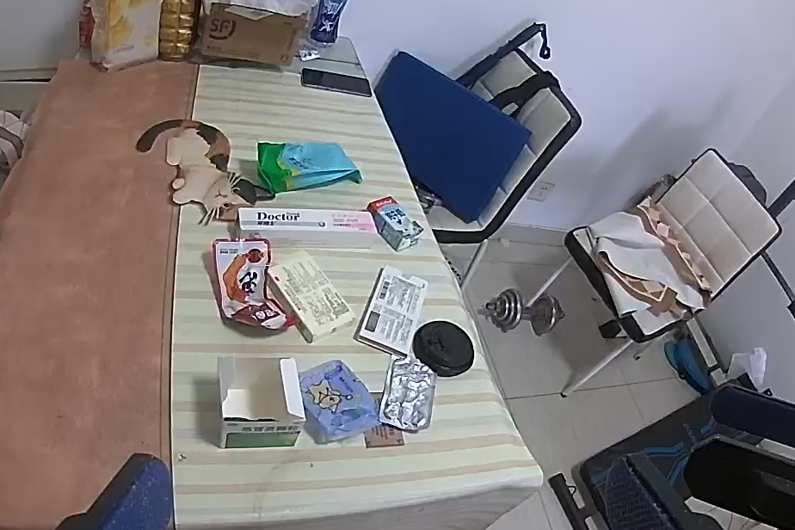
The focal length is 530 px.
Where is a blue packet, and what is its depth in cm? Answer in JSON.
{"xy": [335, 399], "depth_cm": 61.2}
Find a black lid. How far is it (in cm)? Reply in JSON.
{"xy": [443, 348], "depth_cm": 72.7}
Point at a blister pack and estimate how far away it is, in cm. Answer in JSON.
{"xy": [410, 395], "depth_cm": 67.9}
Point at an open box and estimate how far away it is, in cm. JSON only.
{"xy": [258, 403], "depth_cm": 52.5}
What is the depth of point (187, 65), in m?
1.002
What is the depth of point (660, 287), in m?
1.500
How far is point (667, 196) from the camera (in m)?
1.666
